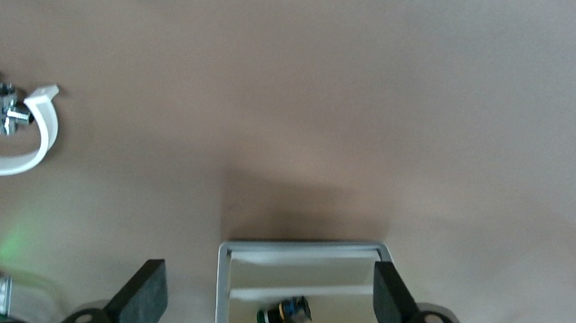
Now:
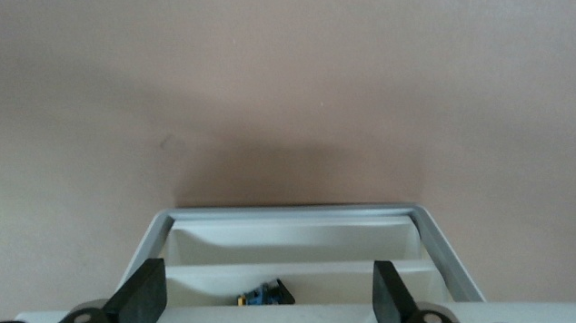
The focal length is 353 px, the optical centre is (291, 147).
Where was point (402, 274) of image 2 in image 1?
[371, 293]
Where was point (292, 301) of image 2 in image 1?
[309, 306]
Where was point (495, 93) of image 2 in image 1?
[439, 193]
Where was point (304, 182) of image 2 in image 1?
[316, 230]
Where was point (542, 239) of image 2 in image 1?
[450, 259]
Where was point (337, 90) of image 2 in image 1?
[348, 187]
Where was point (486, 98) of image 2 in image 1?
[433, 195]
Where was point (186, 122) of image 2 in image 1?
[249, 198]
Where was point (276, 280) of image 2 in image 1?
[301, 296]
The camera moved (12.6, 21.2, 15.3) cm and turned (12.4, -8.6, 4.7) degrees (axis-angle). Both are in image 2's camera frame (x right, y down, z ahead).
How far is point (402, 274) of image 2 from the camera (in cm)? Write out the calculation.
Same point in image 1: (371, 293)
Lens distortion: small
Corrected for the turn = (371, 293) rotated by (-12.4, 8.6, -4.7) degrees = (461, 393)
Disparity in y = 393 - 274 = 119 px
Pixels from centre = 393 - 147 = 246 px
Depth = (focal length · move down - pixels from centre · move ahead) / disparity = (353 · 21.2 - 246 · 15.3) / 119 = (7483.6 - 3763.8) / 119 = 3719.8 / 119 = 31.3 cm
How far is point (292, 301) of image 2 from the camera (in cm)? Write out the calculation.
Same point in image 1: (309, 306)
Lens distortion: small
Corrected for the turn = (309, 306) rotated by (-12.4, 8.6, -4.7) degrees = (388, 410)
Disparity in y = 410 - 301 = 109 px
Pixels from centre = 410 - 147 = 263 px
Depth = (focal length · move down - pixels from centre · move ahead) / disparity = (353 · 21.2 - 263 · 15.3) / 109 = (7483.6 - 4023.9) / 109 = 3459.7 / 109 = 31.7 cm
